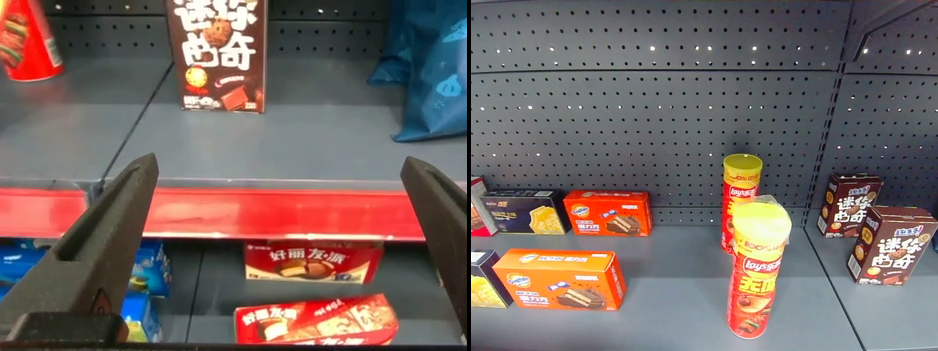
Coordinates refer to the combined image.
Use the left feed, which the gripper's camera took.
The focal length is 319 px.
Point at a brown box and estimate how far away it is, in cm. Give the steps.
Location: (217, 53)
Edges: (174, 56), (265, 56)
Size in the image = 265 - 174 = 91 px
Real size ~ 9.2 cm
Depth = focal length * real size / size in the image = 319 * 9.2 / 91 = 32.3 cm
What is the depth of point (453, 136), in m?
0.309
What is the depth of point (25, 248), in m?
0.555
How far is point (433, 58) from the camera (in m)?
0.292
